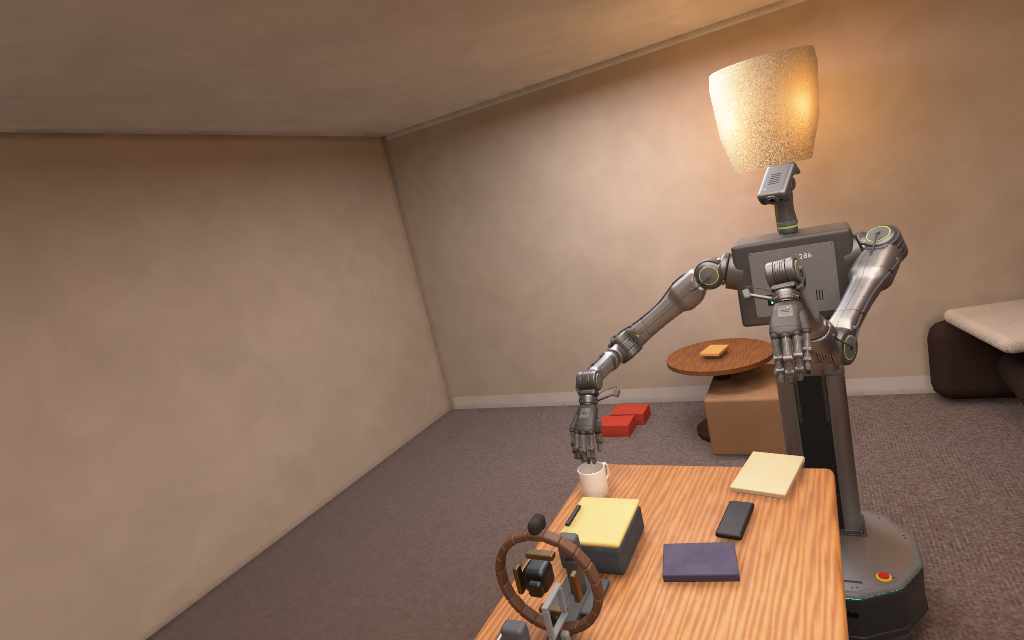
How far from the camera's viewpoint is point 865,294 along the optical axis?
1673 millimetres

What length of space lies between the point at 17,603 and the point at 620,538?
285.1 centimetres

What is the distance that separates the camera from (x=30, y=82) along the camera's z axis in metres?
2.21

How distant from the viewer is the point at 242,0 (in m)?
1.93

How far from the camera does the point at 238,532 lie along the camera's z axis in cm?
354.5

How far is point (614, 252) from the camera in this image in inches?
175.38

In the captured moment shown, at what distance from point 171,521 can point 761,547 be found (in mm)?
3143

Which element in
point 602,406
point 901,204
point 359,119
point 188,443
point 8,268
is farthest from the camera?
point 602,406

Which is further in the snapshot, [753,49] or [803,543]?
[753,49]

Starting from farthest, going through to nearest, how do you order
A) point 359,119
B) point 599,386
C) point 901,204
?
point 359,119, point 901,204, point 599,386

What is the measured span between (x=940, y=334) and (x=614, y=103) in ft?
8.54

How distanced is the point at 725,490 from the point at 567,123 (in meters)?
3.30

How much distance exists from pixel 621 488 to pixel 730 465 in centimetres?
183.7

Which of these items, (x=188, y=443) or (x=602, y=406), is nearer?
(x=188, y=443)

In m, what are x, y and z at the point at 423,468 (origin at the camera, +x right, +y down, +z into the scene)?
(-0.683, 1.146, 4.387)

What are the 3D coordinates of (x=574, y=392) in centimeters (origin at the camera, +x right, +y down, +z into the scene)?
(54.4, 63.1, 495.2)

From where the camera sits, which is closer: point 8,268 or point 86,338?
point 8,268

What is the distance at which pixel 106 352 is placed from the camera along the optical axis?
300.3 cm

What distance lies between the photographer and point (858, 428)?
3.52 m

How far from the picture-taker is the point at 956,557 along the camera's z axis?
2.34 meters

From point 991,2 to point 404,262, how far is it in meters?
4.37

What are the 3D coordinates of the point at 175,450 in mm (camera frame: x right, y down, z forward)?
(-1930, 749, 3262)

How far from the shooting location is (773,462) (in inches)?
71.23
